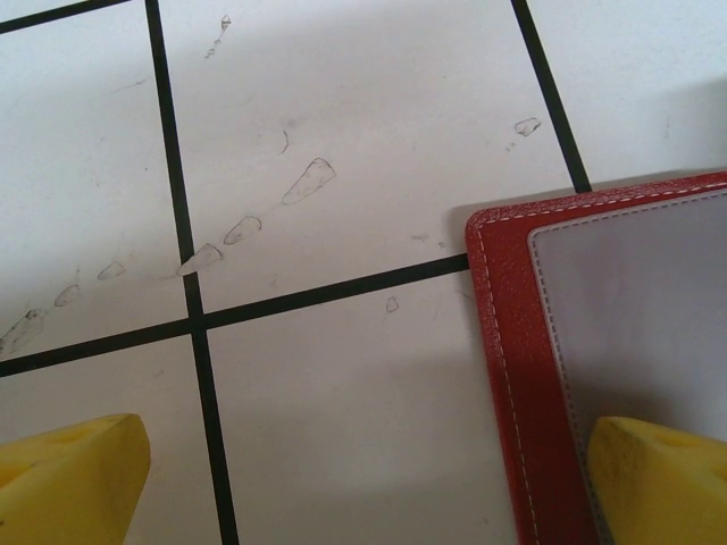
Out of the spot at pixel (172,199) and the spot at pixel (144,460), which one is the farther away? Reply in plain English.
Between the spot at pixel (172,199) and the spot at pixel (144,460), the one lying at greater depth is the spot at pixel (172,199).

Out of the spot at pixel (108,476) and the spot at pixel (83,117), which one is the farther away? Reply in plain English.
Between the spot at pixel (108,476) and the spot at pixel (83,117), the one lying at greater depth is the spot at pixel (83,117).

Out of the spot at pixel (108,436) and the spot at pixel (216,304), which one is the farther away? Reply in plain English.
Between the spot at pixel (108,436) and the spot at pixel (216,304), the one lying at greater depth is the spot at pixel (216,304).

